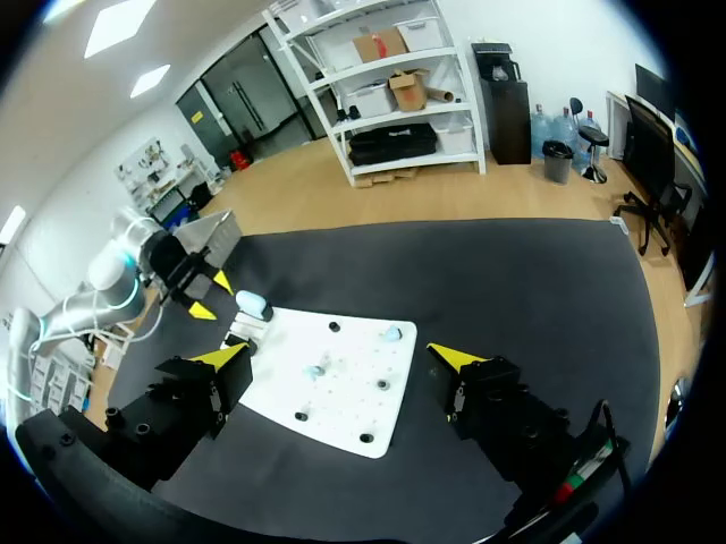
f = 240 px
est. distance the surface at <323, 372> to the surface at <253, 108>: 4673 mm.
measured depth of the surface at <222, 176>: 4493 mm.
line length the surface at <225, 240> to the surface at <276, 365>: 379 mm.
